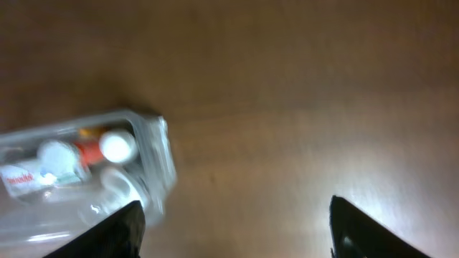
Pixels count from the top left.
The gripper is lined up with the container located at x=48, y=215 once it moves 30.4 cm to the left and 22.5 cm down.
The approach depth from the fingertips to the container located at x=48, y=215 is about 21.9 cm.
Measured from the fingertips, the white cap located at x=117, y=142 is 17.9 cm away.
